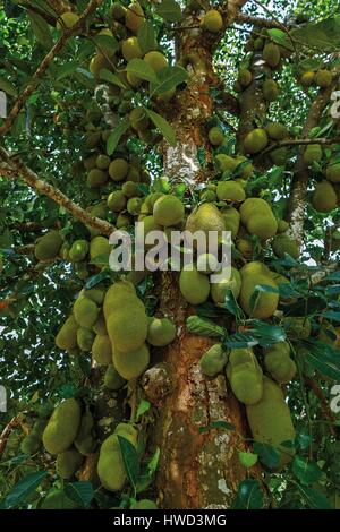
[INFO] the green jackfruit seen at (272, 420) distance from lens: 318 centimetres
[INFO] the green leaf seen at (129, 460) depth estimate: 294 centimetres
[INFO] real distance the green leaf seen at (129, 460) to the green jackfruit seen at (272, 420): 63 centimetres
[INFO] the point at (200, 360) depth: 336 centimetres
